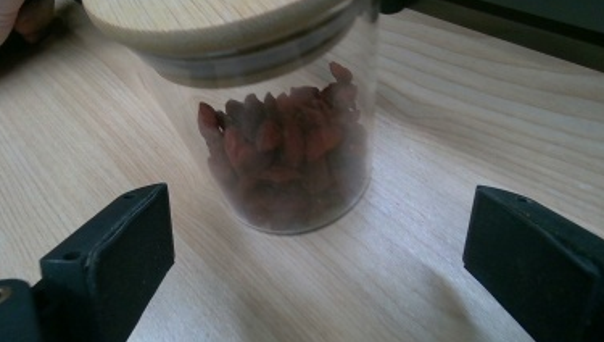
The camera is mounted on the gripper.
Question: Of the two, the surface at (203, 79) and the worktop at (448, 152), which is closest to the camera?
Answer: Should be the surface at (203, 79).

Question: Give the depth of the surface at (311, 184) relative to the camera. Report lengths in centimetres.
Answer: I'd estimate 10.8 cm.

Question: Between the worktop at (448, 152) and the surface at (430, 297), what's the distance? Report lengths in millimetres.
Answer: Estimated: 58 mm.

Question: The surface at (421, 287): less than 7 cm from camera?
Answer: no

